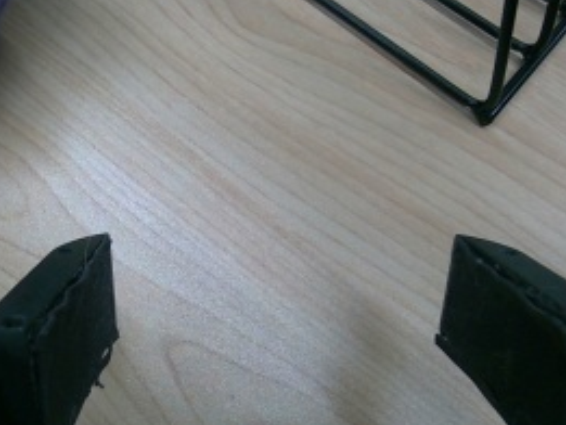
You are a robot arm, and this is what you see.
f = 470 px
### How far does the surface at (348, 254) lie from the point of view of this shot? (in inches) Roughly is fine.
5 inches.

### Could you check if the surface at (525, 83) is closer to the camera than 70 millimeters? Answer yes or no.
No.

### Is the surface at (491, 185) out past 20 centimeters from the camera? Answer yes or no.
No.

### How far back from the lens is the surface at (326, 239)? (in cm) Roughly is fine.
13 centimeters.

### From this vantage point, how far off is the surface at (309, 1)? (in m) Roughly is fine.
0.17 meters.

